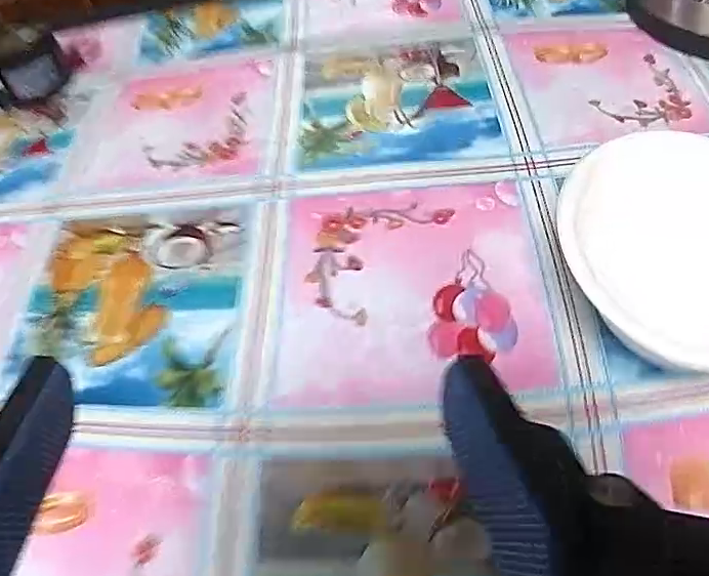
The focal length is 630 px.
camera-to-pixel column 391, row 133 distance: 0.372m
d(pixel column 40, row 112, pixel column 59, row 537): 0.347m
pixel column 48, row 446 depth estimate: 0.097m
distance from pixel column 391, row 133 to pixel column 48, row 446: 0.309m
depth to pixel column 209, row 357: 0.289m
